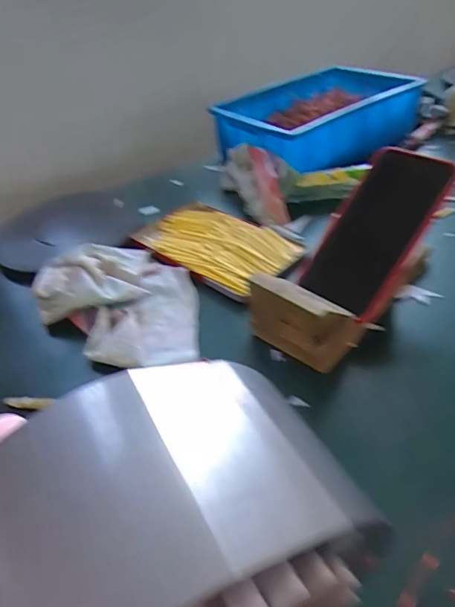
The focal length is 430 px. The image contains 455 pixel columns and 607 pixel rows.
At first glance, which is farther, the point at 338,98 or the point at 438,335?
the point at 338,98

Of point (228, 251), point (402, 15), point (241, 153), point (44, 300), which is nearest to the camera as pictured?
point (44, 300)

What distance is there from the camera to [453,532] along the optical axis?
249 millimetres

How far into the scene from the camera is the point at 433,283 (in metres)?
0.44

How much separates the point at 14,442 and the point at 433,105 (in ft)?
2.69

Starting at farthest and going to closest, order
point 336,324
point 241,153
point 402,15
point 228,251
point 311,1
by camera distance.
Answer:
point 402,15 > point 311,1 > point 241,153 > point 228,251 > point 336,324

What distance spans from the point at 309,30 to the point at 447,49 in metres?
0.60

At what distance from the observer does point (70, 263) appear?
0.48m

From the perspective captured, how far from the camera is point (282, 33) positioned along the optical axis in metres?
1.15

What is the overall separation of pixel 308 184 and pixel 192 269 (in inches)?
8.04

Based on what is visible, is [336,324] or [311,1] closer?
[336,324]

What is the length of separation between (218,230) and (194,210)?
71mm

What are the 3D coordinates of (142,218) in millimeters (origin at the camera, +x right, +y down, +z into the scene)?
(-125, -125, 628)

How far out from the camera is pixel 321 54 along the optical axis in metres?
1.32

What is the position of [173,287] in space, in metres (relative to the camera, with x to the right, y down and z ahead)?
(-0.059, -0.018, 0.473)

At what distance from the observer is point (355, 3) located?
1277 mm

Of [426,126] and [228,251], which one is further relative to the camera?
[426,126]

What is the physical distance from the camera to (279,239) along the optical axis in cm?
51.6

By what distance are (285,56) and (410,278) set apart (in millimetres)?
1044

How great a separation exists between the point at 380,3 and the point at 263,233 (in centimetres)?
121.1

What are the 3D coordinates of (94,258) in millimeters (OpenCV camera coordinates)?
(-147, -50, 475)

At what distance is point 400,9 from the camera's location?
1329mm

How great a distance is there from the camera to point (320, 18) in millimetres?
1235
